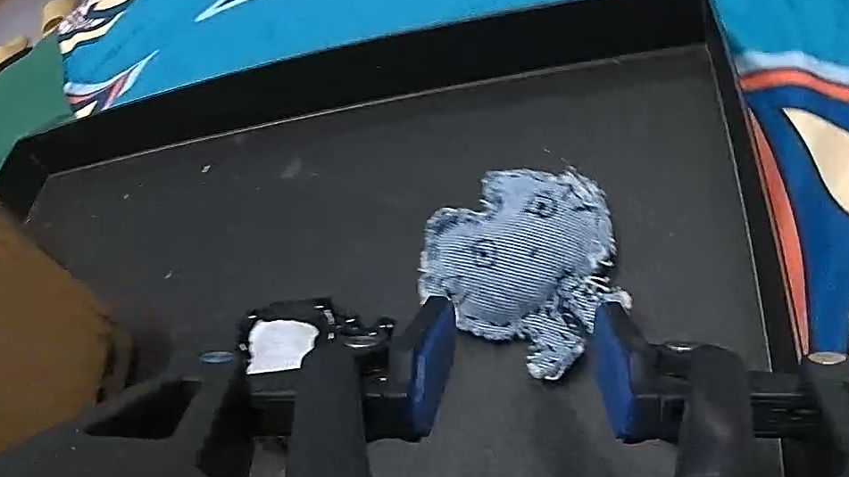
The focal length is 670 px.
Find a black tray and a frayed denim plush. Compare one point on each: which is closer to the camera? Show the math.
Black tray: at (204, 203), depth ≈ 28.5 cm
Frayed denim plush: at (522, 267), depth ≈ 20.4 cm
Comparison: 20.4 < 28.5
Closer to the camera: frayed denim plush
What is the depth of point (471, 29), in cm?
26.8
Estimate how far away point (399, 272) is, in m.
0.23
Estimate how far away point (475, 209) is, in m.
0.24
